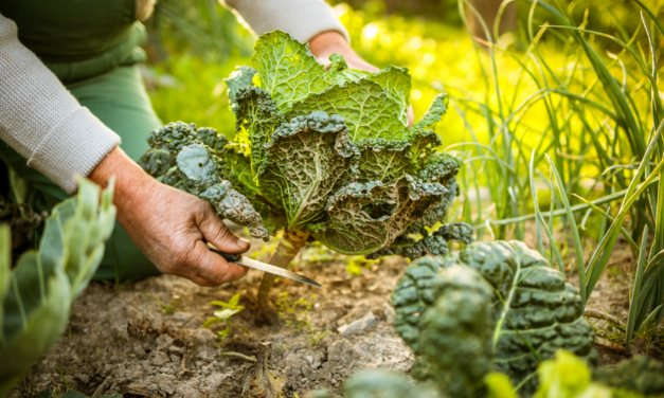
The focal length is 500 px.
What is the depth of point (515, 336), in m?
0.341
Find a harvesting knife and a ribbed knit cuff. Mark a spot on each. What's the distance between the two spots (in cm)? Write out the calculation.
Harvesting knife: pixel (263, 266), depth ≈ 47.9 cm
Ribbed knit cuff: pixel (73, 148), depth ≈ 49.2 cm
Difference in the image plane ≈ 22.2 cm
Depth difference = 49.2 − 47.9 = 1.3 cm
Total distance = √(difference in the image plane² + depth difference²) = √(22.2² + 1.3²) = 22.2 cm
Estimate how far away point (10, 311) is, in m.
0.301
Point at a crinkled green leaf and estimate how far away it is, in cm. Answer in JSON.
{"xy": [374, 214], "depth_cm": 45.9}
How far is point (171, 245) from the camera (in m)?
0.462
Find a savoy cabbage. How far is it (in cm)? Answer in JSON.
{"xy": [318, 155], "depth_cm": 42.9}
